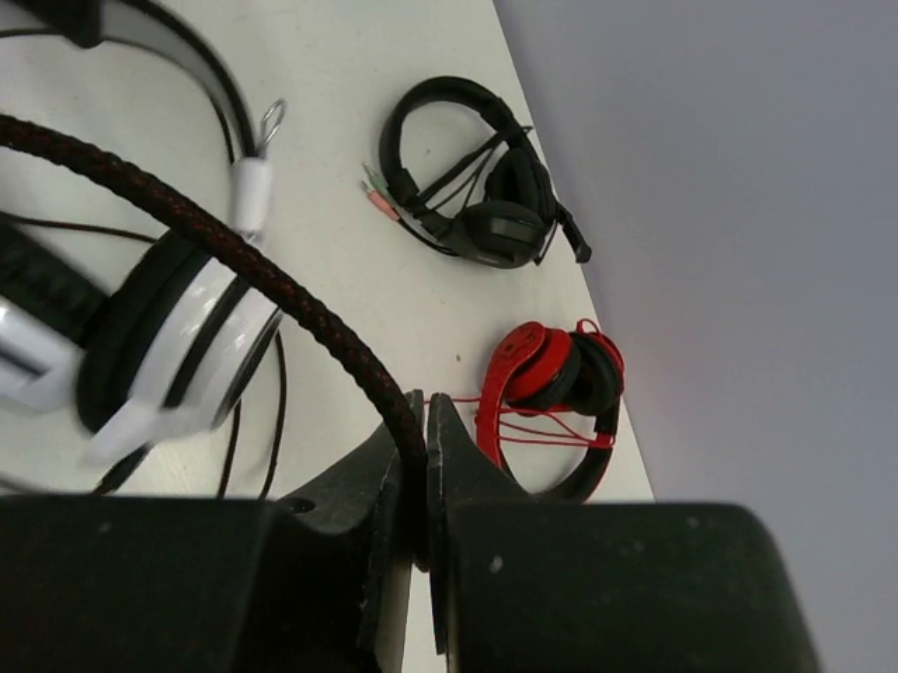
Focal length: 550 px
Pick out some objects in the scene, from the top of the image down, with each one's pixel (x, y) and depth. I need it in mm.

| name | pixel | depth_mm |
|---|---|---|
| black headphones | [518, 219] | 499 |
| white headphones | [167, 355] | 190 |
| red headphones | [539, 368] | 493 |

